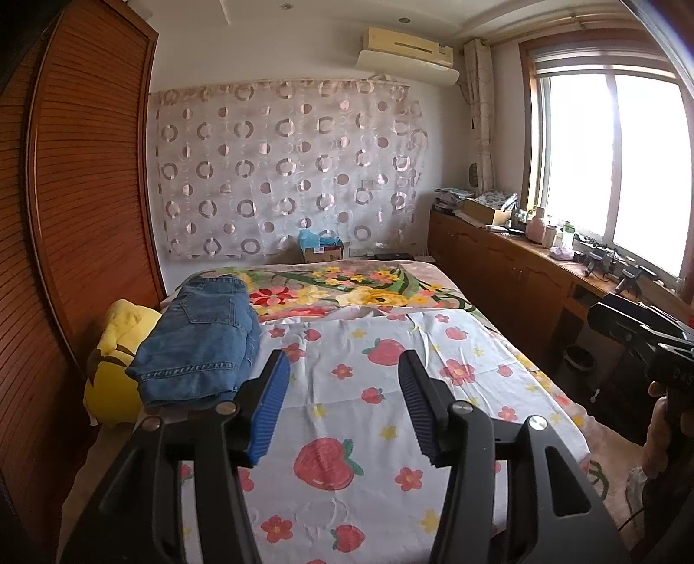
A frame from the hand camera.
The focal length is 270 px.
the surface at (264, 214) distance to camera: 1983 millimeters
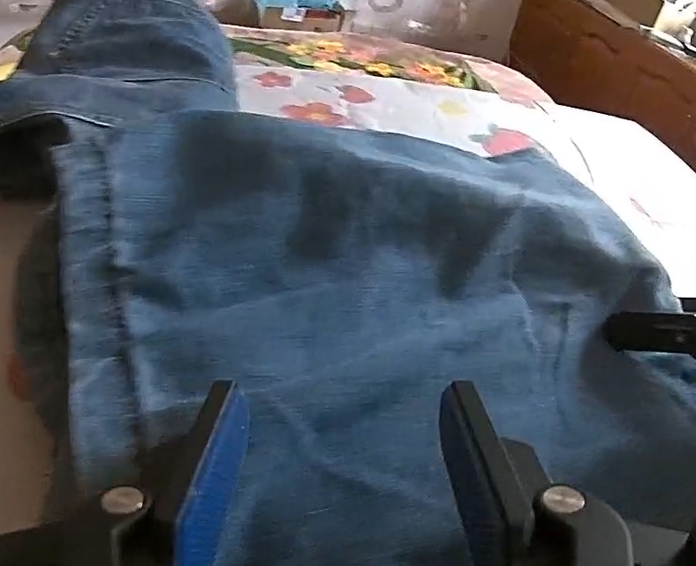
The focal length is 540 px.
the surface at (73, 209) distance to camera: 162 millimeters
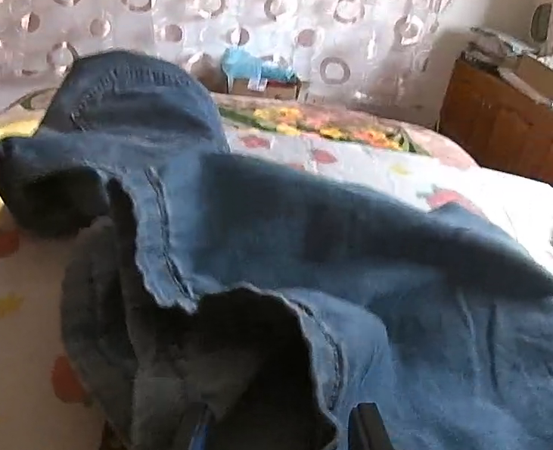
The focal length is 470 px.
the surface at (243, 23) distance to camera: 1988 millimeters
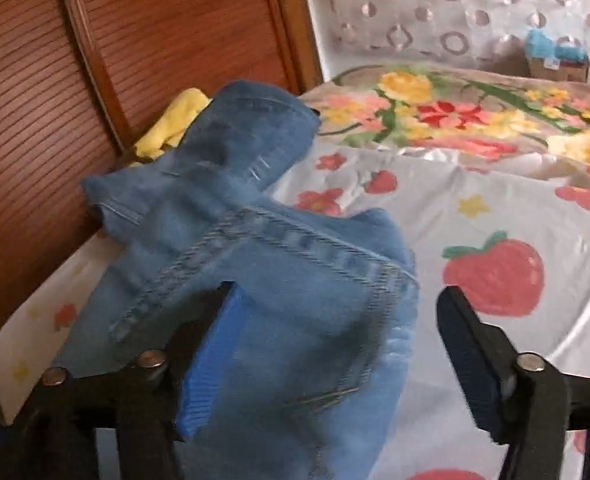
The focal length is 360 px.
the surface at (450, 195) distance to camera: 302 millimeters
